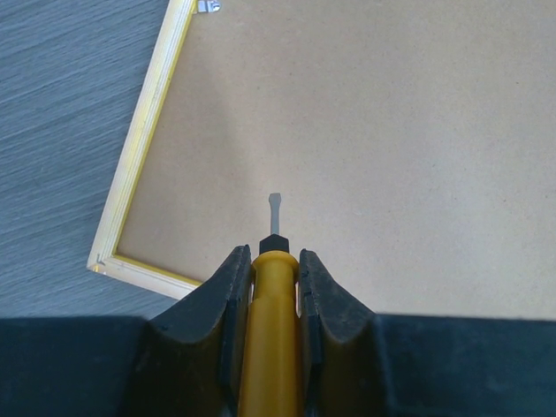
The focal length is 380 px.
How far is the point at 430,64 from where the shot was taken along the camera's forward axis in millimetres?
278

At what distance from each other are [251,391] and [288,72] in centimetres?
23.6

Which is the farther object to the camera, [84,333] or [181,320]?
[181,320]

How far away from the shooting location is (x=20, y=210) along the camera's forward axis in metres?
0.29

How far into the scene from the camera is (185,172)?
28.8 centimetres

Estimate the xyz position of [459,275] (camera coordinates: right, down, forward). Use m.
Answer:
(0.144, 0.053, 0.301)

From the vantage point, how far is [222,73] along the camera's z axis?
276 mm

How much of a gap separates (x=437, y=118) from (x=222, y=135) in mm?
160

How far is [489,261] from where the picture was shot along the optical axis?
0.30 meters

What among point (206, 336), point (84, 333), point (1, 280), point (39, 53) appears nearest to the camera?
point (84, 333)

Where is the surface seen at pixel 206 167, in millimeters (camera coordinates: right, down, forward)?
(-54, -31, 287)

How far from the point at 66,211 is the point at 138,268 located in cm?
6.9

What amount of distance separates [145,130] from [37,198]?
0.329ft

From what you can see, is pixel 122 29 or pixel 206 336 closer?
pixel 206 336

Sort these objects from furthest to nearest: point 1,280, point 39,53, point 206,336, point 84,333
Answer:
point 1,280 > point 39,53 > point 206,336 > point 84,333

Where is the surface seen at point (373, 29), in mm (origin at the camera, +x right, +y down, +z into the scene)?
(69, -129, 274)

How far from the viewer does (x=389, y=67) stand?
0.28 meters

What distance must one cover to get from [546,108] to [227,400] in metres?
0.32

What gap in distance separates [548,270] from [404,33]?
0.22 meters

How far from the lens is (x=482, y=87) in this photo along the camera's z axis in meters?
0.28

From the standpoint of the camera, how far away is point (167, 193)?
290 millimetres

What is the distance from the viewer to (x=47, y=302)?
0.30 metres

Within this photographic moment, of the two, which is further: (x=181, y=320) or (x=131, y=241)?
(x=131, y=241)
